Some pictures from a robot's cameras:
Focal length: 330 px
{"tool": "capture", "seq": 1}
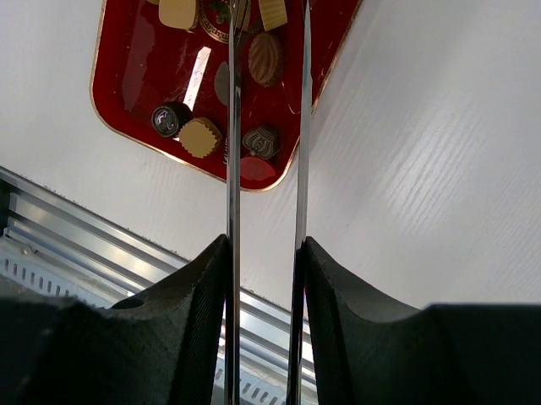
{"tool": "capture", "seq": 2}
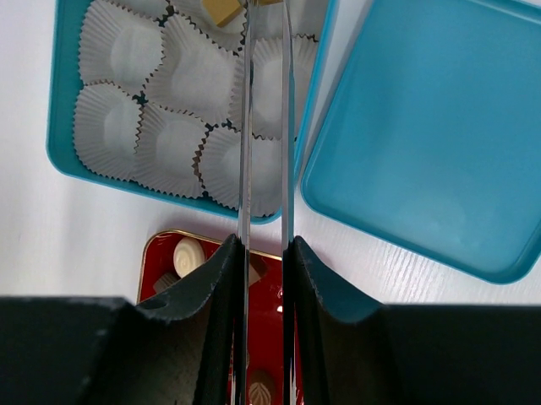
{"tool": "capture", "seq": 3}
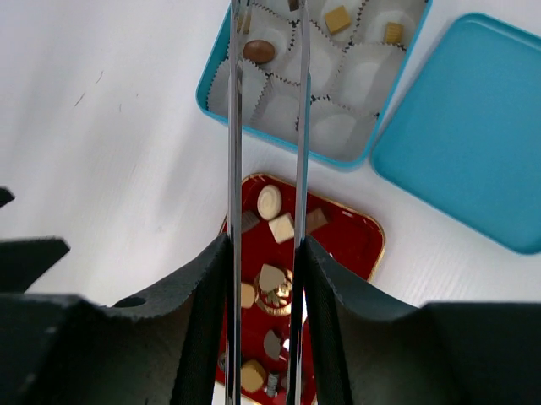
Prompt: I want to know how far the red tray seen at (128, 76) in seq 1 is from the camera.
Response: ~26.2 centimeters.

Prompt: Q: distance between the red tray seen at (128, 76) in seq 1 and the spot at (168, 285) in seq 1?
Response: ~23.0 centimeters.

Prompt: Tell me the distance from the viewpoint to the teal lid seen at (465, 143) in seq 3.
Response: ~32.8 centimeters.

